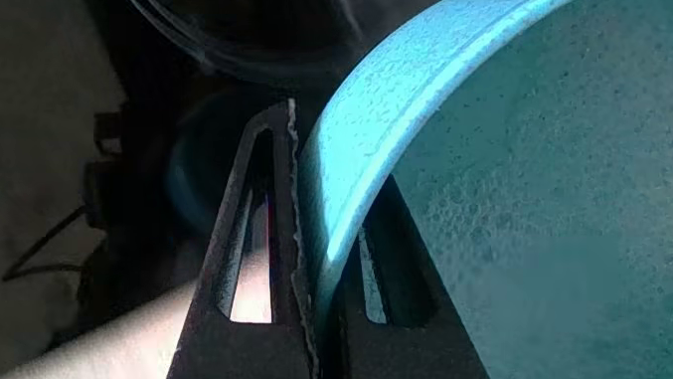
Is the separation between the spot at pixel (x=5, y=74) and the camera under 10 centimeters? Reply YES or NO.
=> NO
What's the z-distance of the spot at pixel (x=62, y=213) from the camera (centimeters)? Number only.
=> 26.2
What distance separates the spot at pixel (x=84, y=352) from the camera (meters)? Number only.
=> 0.270
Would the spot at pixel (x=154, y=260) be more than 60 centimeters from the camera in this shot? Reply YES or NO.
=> NO
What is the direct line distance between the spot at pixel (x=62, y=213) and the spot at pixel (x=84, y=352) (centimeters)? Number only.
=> 6.2
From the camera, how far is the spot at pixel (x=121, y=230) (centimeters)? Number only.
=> 27.4
